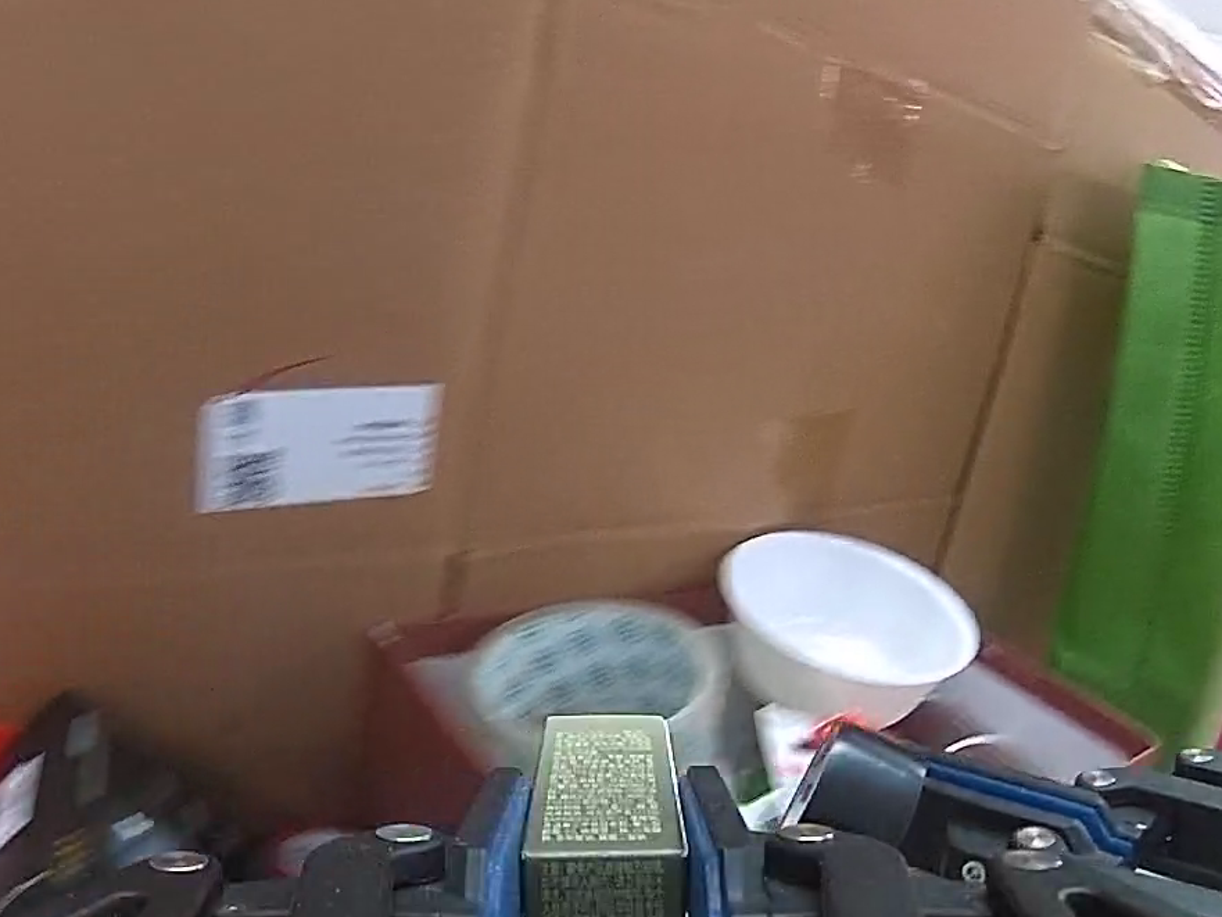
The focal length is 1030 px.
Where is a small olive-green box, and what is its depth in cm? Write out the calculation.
Location: (604, 844)
Endpoints: (525, 849), (685, 849)
Apparent span = 685 - 525 = 160 px
Real span: about 1.8 cm
Distance = focal length * real span / apparent span = 1030 * 1.8 / 160 = 11.6 cm
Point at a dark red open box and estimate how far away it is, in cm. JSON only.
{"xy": [414, 712], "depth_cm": 35.3}
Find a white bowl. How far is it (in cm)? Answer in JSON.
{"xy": [846, 622], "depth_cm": 50.2}
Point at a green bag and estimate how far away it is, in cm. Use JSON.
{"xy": [1218, 448], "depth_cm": 51.0}
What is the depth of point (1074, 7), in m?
0.475
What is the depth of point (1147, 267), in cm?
52.2
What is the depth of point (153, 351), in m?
0.293
